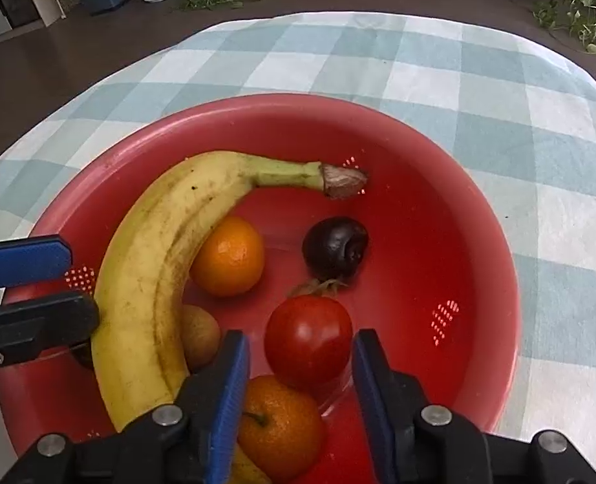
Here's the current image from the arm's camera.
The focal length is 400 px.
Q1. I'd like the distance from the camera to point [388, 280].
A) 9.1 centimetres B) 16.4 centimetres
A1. B

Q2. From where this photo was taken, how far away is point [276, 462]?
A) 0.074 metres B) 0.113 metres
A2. B

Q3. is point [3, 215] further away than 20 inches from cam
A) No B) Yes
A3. A

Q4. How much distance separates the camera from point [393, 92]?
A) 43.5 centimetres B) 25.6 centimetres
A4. B

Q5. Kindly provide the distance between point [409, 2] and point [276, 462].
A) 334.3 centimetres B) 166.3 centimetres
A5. B

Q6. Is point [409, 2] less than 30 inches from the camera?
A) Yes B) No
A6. B

